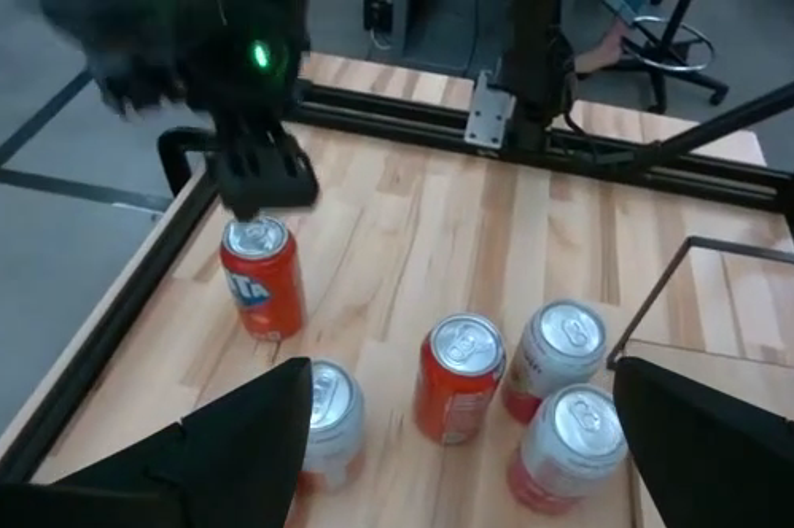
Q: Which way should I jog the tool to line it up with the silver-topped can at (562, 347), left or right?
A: right
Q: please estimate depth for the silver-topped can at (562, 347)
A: 39.3 cm
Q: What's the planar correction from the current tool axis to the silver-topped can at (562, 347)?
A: 10.0 cm to the right; 11.9 cm down
